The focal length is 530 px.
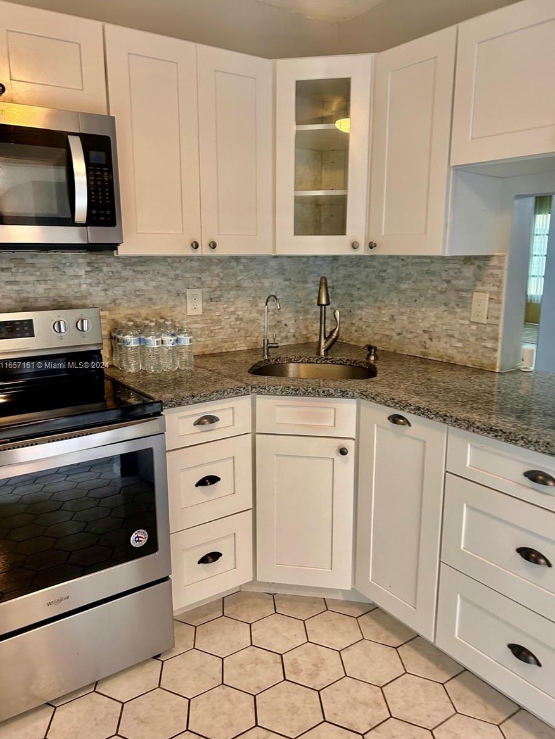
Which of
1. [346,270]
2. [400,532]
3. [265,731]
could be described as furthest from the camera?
[346,270]

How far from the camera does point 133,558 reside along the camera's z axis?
169 cm

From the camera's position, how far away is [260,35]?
2.36m

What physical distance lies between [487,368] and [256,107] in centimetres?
138

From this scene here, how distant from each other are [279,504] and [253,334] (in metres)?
0.89

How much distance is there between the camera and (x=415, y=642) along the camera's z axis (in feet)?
6.22

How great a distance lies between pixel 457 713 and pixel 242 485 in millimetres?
974

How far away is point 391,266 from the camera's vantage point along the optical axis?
8.15 ft

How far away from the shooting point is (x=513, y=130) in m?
1.62

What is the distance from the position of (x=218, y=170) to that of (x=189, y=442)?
1.05 m

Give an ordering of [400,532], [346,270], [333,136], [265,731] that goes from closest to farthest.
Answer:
[265,731], [400,532], [333,136], [346,270]

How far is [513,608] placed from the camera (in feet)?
4.81

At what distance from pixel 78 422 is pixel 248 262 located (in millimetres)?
1254

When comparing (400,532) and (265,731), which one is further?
(400,532)

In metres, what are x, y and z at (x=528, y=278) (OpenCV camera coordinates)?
(0.99, -0.36, 2.11)

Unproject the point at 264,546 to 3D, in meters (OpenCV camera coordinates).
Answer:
(-0.05, 0.68, 2.06)

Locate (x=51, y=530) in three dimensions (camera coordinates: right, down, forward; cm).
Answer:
(-64, 46, 152)

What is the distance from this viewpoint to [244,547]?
2.03 metres

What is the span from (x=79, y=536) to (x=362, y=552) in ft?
3.28

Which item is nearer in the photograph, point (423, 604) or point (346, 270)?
point (423, 604)

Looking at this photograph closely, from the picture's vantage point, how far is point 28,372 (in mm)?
1893

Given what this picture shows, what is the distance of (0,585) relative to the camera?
1461 mm
